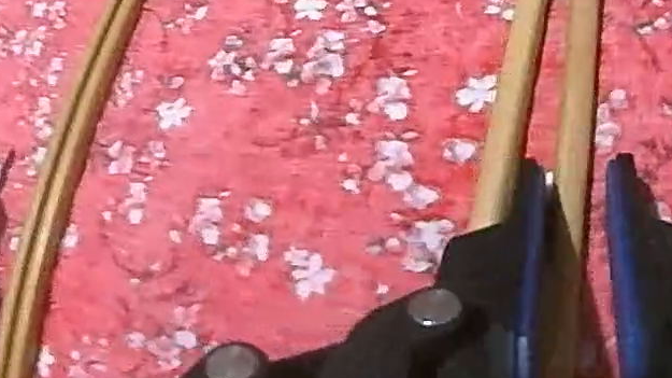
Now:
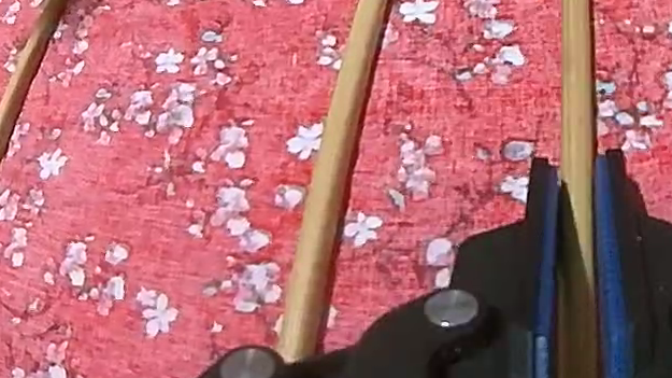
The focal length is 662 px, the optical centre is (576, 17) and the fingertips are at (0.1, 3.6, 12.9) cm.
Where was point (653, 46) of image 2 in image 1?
out of view
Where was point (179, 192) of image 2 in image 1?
[330, 145]
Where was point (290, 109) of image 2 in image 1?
[458, 59]
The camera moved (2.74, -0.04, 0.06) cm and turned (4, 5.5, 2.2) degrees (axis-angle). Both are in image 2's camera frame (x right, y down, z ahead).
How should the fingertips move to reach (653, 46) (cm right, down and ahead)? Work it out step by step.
Match in image 1: out of view, so can't triangulate
Depth by eye ≈ 15.1 cm
Right of the camera = (x - centre x) · depth / focal length = (653 - 576) · 15.1 / 662 = 1.8 cm
Down from the camera = (y - centre y) · depth / focal length = (46 - 17) · 15.1 / 662 = 0.7 cm
Offset = (right, down, depth) - fingertips = (1.8, 0.7, 15.1) - (0.1, 3.6, 12.9) = (1.7, -2.9, 2.2) cm
Between the fingers? no
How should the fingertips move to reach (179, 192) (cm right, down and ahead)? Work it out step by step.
Match in image 1: (330, 145)
Lens distortion: too large to triangulate
Depth by eye ≈ 13.7 cm
Right of the camera ≈ -9.7 cm
Down from the camera ≈ 4.3 cm
Offset = (right, down, depth) - fingertips = (-9.7, 4.3, 13.7) - (0.1, 3.6, 12.9) = (-9.8, 0.7, 0.8) cm
Between the fingers? no
